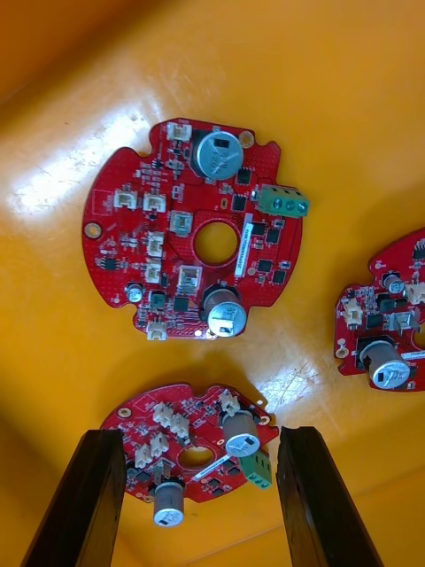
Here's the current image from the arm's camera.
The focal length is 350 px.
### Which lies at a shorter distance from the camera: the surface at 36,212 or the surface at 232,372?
surface at 36,212

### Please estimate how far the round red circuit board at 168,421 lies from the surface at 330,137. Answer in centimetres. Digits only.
14.2

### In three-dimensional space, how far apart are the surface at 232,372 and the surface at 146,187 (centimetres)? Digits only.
9.9

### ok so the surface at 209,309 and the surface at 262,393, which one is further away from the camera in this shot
surface at 262,393

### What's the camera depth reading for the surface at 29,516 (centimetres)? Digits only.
17.3

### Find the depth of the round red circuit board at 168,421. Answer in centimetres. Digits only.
16.1

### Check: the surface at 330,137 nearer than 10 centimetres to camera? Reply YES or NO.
NO

